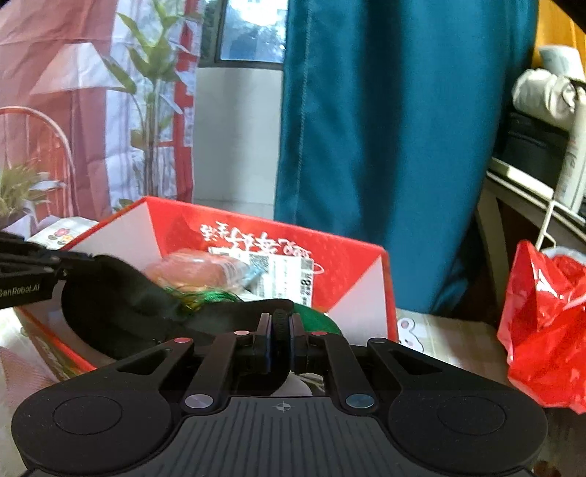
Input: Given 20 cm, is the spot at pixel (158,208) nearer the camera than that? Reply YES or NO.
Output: NO
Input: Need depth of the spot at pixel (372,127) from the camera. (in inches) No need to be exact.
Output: The range from the camera to the spot at pixel (372,127) is 12 in.
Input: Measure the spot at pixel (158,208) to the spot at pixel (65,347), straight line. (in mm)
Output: The straight-line distance between the spot at pixel (158,208) and the spot at pixel (65,347) is 233 mm.
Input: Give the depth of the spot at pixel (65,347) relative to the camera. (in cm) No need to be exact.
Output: The spot at pixel (65,347) lies at roughly 12 cm from the camera.
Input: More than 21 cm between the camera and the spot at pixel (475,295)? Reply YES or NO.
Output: YES
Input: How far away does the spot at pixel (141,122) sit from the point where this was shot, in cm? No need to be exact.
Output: The distance between the lens and the spot at pixel (141,122) is 65 cm.
